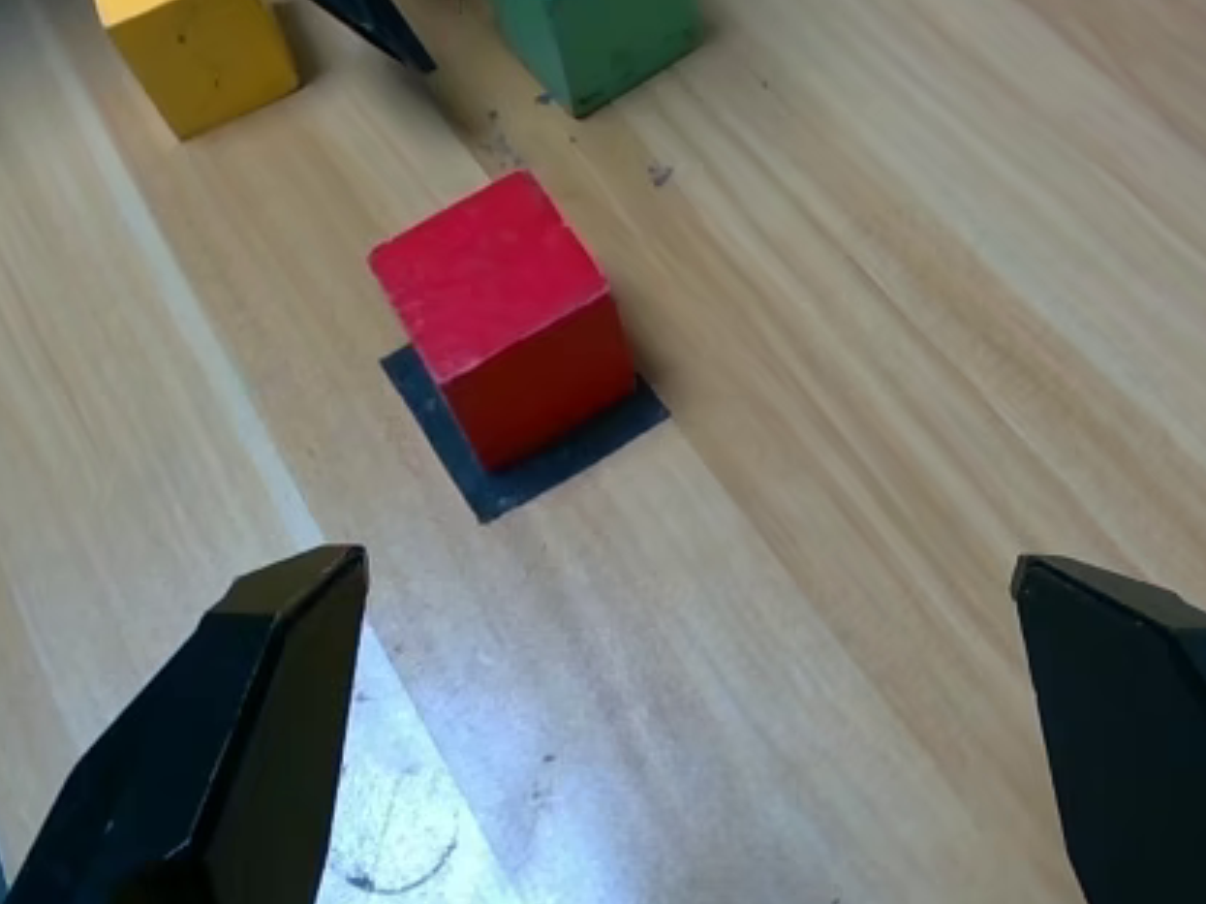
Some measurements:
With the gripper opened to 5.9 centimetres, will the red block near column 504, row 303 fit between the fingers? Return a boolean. True
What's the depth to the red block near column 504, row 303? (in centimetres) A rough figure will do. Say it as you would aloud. Twenty-two centimetres.
